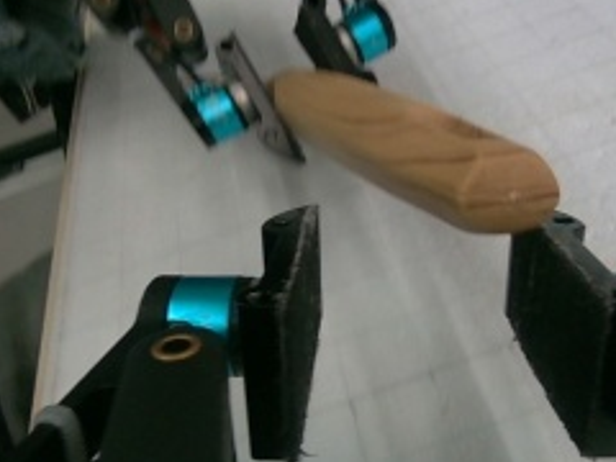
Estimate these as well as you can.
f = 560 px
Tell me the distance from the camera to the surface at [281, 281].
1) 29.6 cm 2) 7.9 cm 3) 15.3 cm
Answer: 2)
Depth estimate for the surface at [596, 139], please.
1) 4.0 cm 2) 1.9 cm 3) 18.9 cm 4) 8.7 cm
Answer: 3)
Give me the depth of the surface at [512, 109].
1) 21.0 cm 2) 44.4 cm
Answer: 1)
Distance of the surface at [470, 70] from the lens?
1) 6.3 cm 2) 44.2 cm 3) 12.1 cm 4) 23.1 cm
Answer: 4)
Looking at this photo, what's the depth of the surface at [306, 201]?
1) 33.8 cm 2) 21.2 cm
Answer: 2)
